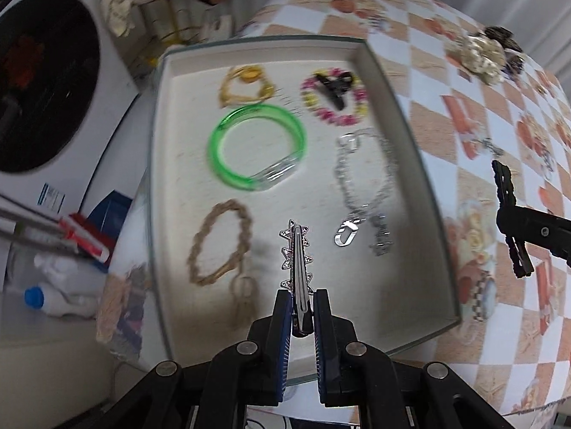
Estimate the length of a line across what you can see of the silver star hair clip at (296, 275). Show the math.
Real size ≈ 6.1 cm
Endpoints: (294, 222), (299, 336)
Apparent size = sqrt((299 - 294)^2 + (336 - 222)^2) = 114 px
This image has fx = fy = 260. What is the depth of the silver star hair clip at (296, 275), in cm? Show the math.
Depth = focal length * real size / apparent size = 260 * 6.1 / 114 = 13.9 cm
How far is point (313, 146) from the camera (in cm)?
21.8
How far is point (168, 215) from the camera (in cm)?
18.9
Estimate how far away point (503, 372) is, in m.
0.195
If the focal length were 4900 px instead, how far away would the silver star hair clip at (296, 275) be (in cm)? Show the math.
Depth = focal length * real size / apparent size = 4900 * 6.1 / 114 = 262.2 cm
